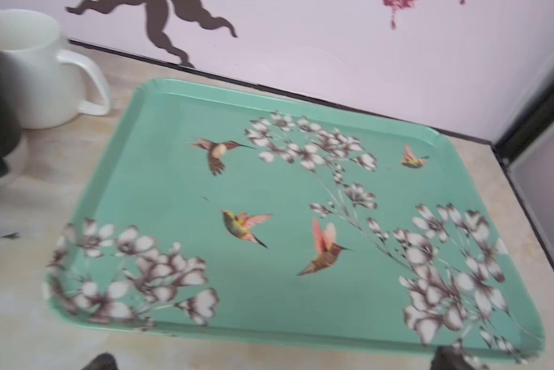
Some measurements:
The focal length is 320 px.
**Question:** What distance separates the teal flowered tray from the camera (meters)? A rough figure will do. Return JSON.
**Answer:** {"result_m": 0.34}

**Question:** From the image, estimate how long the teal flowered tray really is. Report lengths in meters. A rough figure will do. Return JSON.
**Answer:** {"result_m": 0.45}

